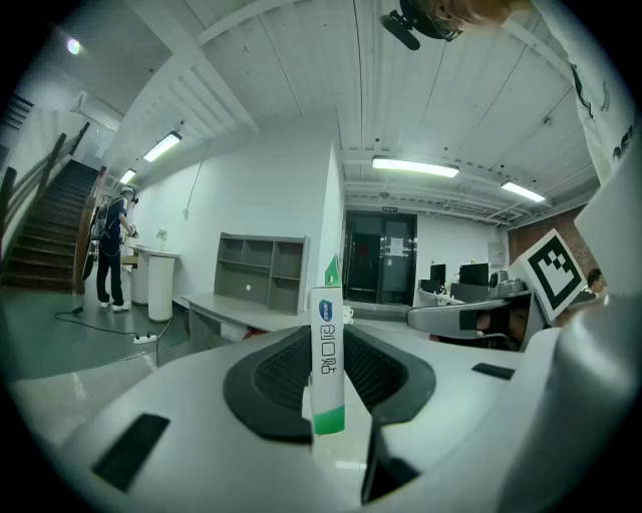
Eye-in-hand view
How much distance separates the camera from the package at pixel (328, 360)?
(A) 0.09 m (B) 0.06 m

(A) 0.09 m

Give me the depth of the point at (281, 258).
(A) 1.26 m (B) 0.67 m

(A) 1.26 m

What's the depth to the point at (396, 303)?
(A) 3.66 m (B) 7.58 m

(A) 3.66 m

What is the true 3D distance from the package at pixel (328, 360) to the point at (396, 303)?
(A) 2.10 m (B) 4.24 m (C) 17.26 m (D) 8.55 m

(B) 4.24 m

How far from the point at (335, 130) is the point at (281, 258)?
(A) 1.58 m (B) 1.05 m

(A) 1.58 m

Which one is more in the foreground, the point at (438, 182) or the point at (370, 269)?
(A) the point at (370, 269) (B) the point at (438, 182)

(B) the point at (438, 182)

